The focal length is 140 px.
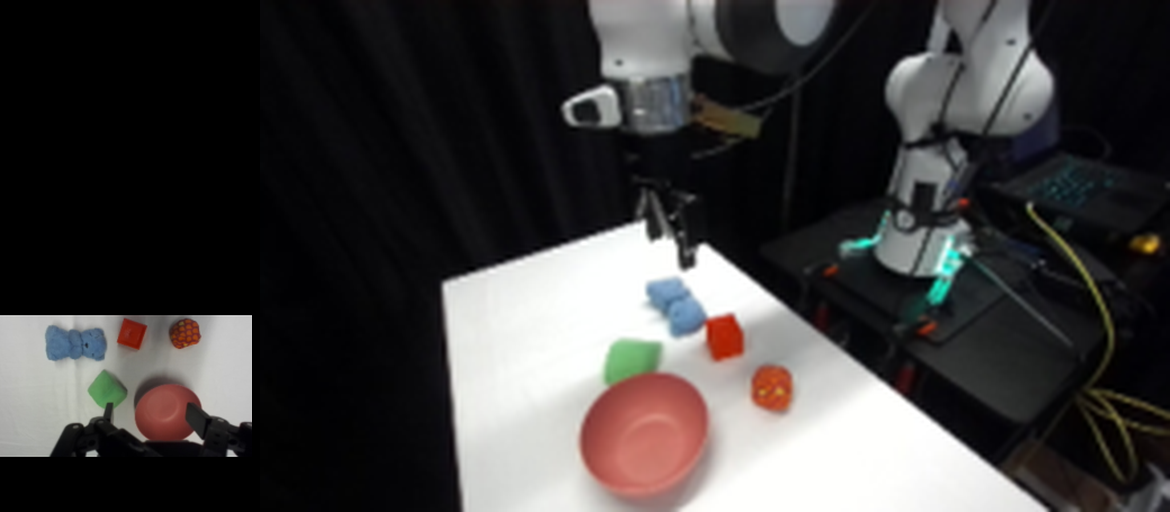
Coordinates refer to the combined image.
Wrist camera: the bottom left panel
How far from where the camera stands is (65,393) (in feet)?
1.336

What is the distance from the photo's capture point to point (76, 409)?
16.60 inches

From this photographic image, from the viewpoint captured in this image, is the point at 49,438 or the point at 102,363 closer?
the point at 102,363

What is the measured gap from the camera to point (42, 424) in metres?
0.438

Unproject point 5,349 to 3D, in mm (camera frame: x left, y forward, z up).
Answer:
(332, 372, 105)

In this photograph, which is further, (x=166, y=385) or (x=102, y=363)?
(x=102, y=363)

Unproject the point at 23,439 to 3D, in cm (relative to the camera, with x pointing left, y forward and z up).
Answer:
(34.5, 45.4, -17.3)

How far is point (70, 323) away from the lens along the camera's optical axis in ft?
1.157

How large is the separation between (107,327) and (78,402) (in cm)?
23.4

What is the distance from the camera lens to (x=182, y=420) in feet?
1.305

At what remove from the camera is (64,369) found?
0.387 metres

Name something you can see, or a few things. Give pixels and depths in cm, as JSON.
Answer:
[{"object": "pink bowl", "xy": [166, 413], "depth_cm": 41.5}, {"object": "red ball", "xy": [185, 333], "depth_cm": 31.0}, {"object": "green block", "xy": [107, 387], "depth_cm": 36.1}, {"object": "red-orange cube", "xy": [132, 333], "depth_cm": 31.3}]

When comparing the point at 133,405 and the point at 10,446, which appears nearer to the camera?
the point at 133,405

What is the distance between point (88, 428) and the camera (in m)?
0.106

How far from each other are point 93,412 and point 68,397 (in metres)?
0.089

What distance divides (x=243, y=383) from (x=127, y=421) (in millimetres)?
357

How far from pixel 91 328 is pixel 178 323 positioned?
21.5cm

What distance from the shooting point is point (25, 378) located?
39.5 cm
